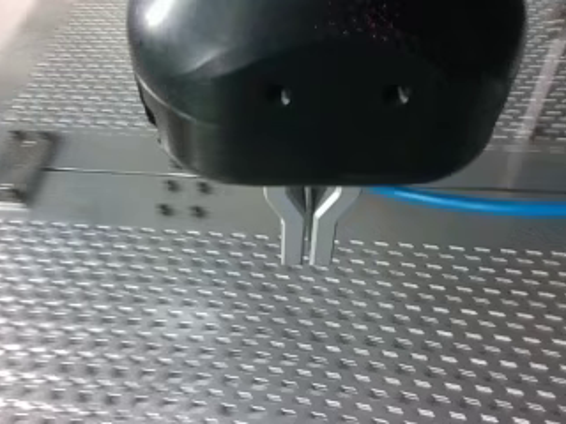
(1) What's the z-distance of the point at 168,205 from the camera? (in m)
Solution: 0.483 m, roughly.
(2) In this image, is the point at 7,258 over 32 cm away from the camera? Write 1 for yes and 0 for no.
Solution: 1
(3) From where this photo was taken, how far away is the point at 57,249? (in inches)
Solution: Approximately 17.8 in.
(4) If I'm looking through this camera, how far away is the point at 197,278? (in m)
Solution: 0.430 m or so.
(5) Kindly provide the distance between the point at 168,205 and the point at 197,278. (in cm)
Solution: The distance is about 8.6 cm.
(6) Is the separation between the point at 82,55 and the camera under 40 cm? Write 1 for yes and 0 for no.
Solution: 0
